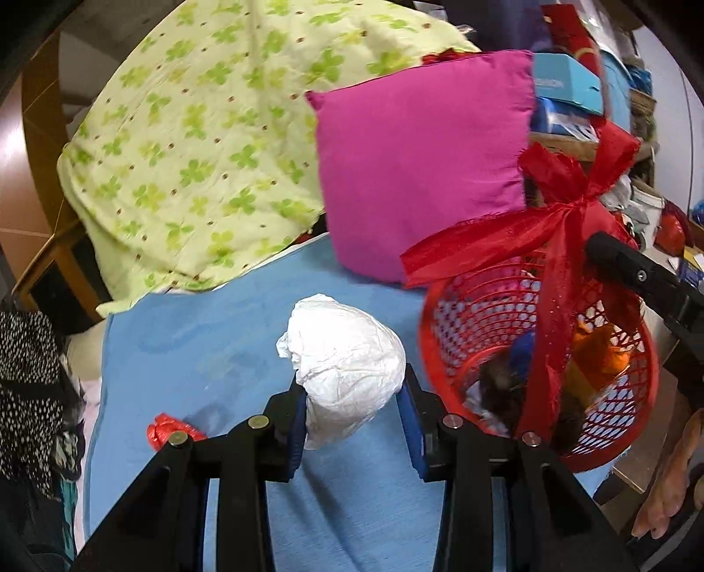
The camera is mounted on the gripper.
Could you estimate how far the point at (x=222, y=378) is from the camera? In cm, please. Round it. Reply in plain English. -> The depth of the point at (x=222, y=378) is 41 centimetres.
Could you estimate how far the point at (x=318, y=514) is from the camera? In cm, please. Round it. Reply in plain English. -> The depth of the point at (x=318, y=514) is 22 centimetres.
Could you estimate how far the point at (x=444, y=284) is from the camera? In cm, please. Round it. Reply in plain English. -> The depth of the point at (x=444, y=284) is 24 centimetres.
Could you estimate how far the point at (x=340, y=326) is from the camera? In cm, please. Round it. Reply in plain English. -> The depth of the point at (x=340, y=326) is 10 centimetres.
Could you estimate how far the point at (x=486, y=244) is from the camera? In cm, please. Round it. Reply in plain English. -> The depth of the point at (x=486, y=244) is 13 centimetres.
Could you estimate how far the point at (x=443, y=421) is from the camera? In cm, please. Round it. Reply in plain English. -> The depth of the point at (x=443, y=421) is 8 centimetres.
depth from camera for the point at (x=456, y=146)
In cm, please. Round it. Reply in plain English. -> In camera coordinates, the point at (x=456, y=146) has a depth of 27 centimetres.
